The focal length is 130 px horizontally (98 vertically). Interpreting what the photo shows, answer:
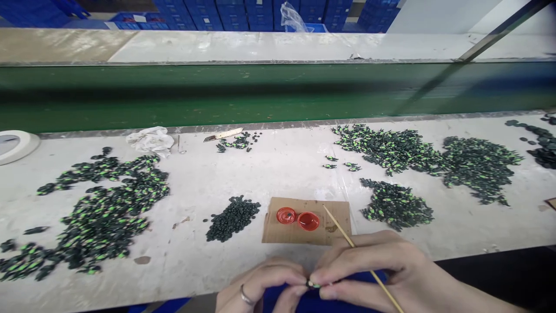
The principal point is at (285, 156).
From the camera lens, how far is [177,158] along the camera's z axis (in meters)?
0.323

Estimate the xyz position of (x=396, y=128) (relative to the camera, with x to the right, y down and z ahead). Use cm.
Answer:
(32.3, -10.8, 39.1)

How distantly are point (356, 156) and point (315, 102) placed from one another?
277 mm

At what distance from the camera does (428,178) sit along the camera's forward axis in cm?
32.2

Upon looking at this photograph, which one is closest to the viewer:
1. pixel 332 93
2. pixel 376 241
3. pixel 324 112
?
pixel 376 241

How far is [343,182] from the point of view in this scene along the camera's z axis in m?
0.309

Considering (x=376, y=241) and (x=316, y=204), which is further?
(x=316, y=204)

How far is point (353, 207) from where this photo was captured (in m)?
0.282

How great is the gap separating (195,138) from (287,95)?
1.139 ft

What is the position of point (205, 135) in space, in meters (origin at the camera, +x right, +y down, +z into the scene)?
(-0.209, -0.074, 0.353)

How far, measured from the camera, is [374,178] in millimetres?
316

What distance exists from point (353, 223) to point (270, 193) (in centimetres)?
18.3

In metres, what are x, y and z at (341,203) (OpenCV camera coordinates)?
(0.118, 0.131, 0.283)

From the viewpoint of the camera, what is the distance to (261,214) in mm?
270

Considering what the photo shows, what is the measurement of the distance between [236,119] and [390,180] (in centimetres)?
45.2

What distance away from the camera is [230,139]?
0.347 metres

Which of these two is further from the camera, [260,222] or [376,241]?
[260,222]

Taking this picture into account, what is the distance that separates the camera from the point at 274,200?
0.926 feet

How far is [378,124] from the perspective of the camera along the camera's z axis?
0.396 meters

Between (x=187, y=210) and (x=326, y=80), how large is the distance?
0.669m

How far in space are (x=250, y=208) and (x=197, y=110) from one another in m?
0.402

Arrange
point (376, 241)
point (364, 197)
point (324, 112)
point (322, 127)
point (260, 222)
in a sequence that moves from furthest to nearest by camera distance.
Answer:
point (324, 112) > point (322, 127) > point (364, 197) > point (260, 222) > point (376, 241)

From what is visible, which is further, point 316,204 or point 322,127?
point 322,127
